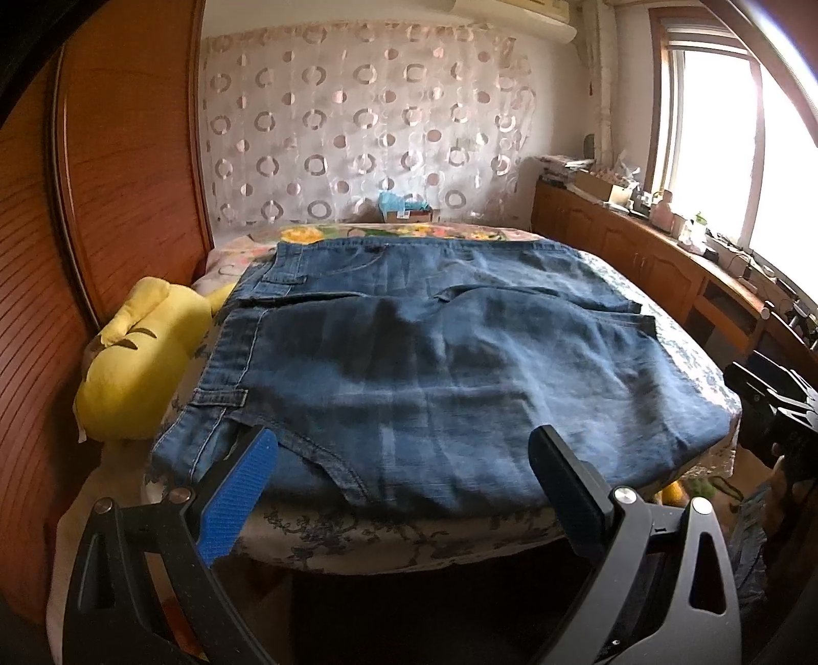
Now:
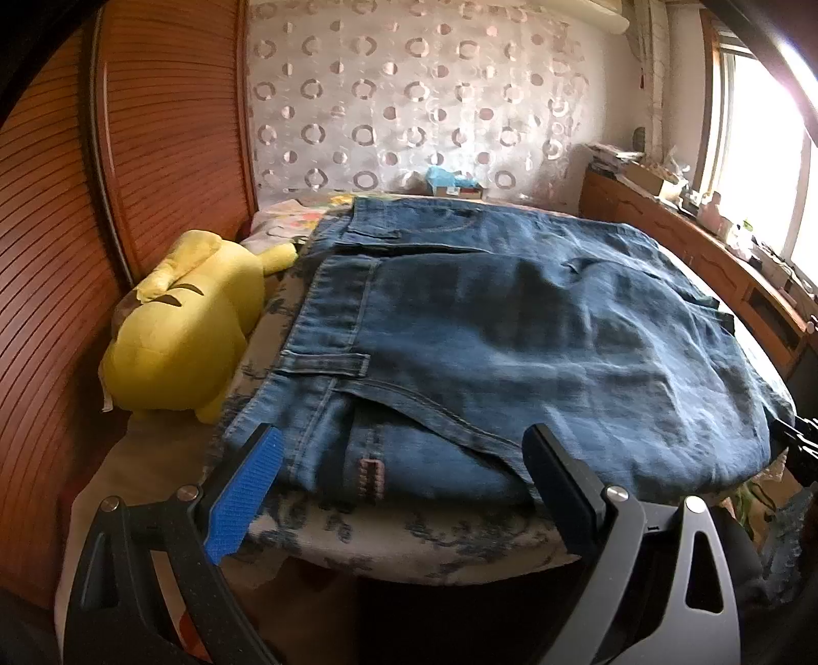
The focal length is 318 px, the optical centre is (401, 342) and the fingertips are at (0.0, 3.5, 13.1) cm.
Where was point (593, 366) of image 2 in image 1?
[436, 390]
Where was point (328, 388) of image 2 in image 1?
[220, 415]
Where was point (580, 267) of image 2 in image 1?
[452, 297]
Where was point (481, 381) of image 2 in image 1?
[323, 408]
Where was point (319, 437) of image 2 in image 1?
[210, 451]
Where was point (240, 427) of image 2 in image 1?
[162, 444]
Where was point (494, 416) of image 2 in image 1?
[332, 435]
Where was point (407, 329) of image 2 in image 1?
[282, 367]
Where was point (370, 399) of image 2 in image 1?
[244, 423]
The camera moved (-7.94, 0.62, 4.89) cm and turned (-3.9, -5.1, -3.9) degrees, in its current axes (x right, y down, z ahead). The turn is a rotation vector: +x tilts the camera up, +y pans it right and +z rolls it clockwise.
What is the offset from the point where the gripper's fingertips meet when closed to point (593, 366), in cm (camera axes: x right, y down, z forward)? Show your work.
Match in image 1: (436, 390)
Lens distortion: too large to triangulate
Depth ≈ 17.6 cm
Right of the camera ≈ 12.3 cm
Down from the camera ≈ 1.5 cm
Offset = (right, down, depth) - fingertips = (12.3, 1.5, 17.6) - (0.0, 3.5, 13.1) = (12.3, -2.0, 4.5) cm
Between the fingers? no
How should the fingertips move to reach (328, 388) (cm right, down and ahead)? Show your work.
Match in image 1: (220, 415)
Lens distortion: too large to triangulate
Depth ≈ 17.0 cm
Right of the camera = (x - centre x) · depth / focal length = (328 - 401) · 17.0 / 318 = -3.9 cm
Down from the camera = (y - centre y) · depth / focal length = (388 - 342) · 17.0 / 318 = 2.5 cm
Offset = (right, down, depth) - fingertips = (-3.9, 2.5, 17.0) - (0.0, 3.5, 13.1) = (-3.9, -1.0, 3.9) cm
Between the fingers? no
